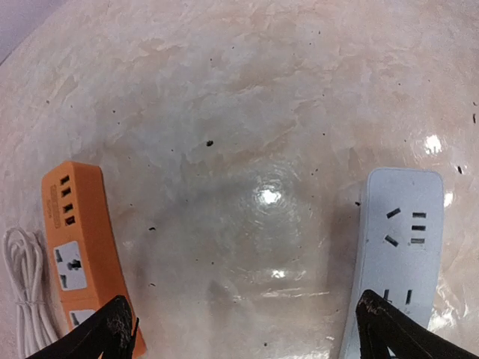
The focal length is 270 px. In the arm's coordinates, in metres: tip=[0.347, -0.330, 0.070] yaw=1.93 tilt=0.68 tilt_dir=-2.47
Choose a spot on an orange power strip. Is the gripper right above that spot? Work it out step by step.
Orange power strip: at (82, 248)
Where the gripper would land: (267, 280)
Offset right in the image ≈ -0.121 m
Offset up in the image ≈ 0.017 m
Image right, in the arm's axes = (cos(yaw), sin(yaw)) = (cos(1.93), sin(1.93)) = (-0.352, 0.936)
Image up, in the arm's axes = (-sin(yaw), cos(yaw)) = (-0.936, -0.352)
Move = offset right · image right + offset up · image up = -0.121 · (-0.352, 0.936) + 0.017 · (-0.936, -0.352) = (0.027, -0.119) m
New position = tip + move = (0.347, -0.330) + (0.027, -0.119) = (0.374, -0.449) m
Length of the move = √(0.027² + (-0.119)²) = 0.122 m
Lined up (within 0.02 m)? 0.122 ≥ 0.02, so no
